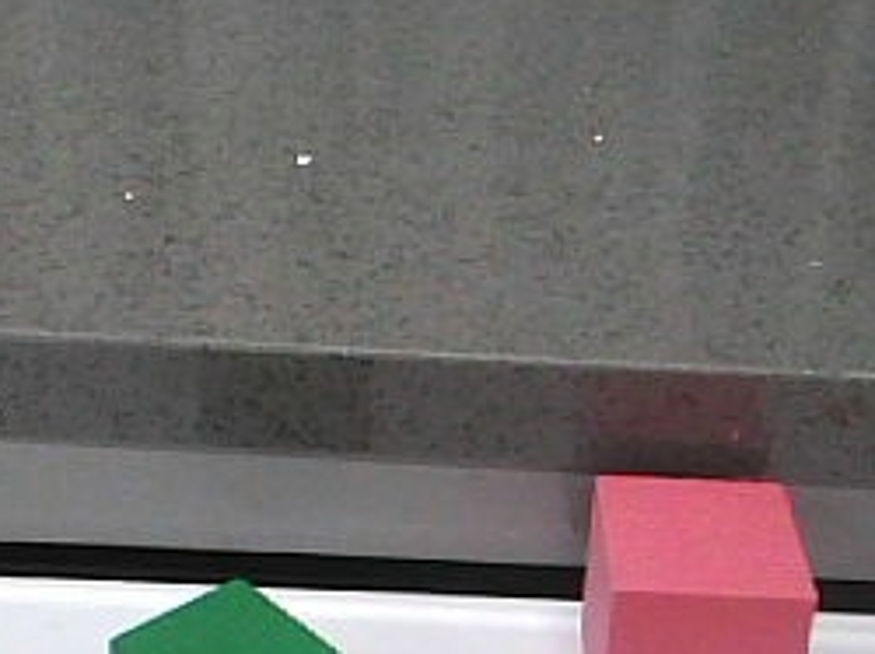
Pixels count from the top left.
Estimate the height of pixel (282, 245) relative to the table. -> 0.094 m
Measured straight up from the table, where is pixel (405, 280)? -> 0.094 m
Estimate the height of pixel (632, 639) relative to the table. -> 0.043 m
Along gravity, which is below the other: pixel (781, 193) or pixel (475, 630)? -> pixel (475, 630)
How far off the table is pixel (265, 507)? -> 0.029 m
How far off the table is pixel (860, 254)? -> 0.093 m
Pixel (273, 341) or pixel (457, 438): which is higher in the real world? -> pixel (273, 341)
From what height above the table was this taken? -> 0.366 m
